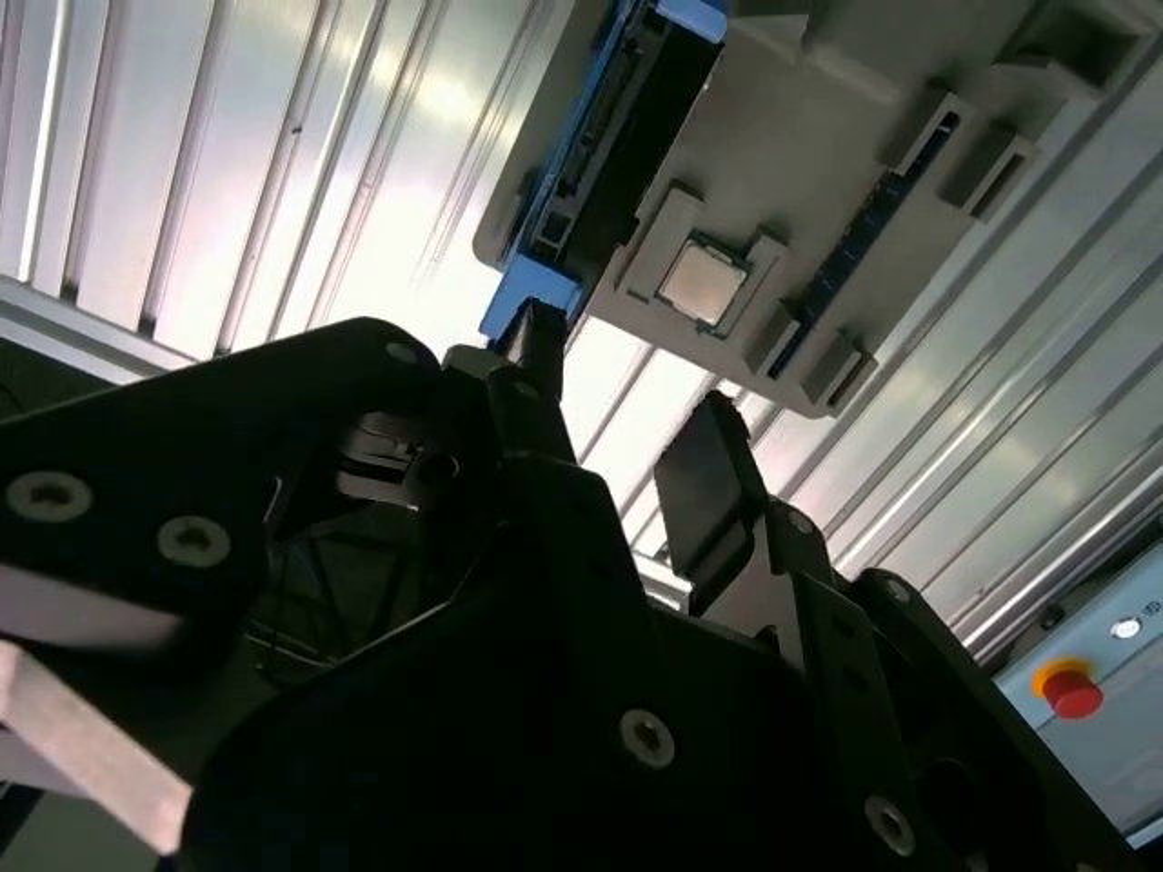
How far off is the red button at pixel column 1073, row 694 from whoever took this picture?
approximately 423 millimeters
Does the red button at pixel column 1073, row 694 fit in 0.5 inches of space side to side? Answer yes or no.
no
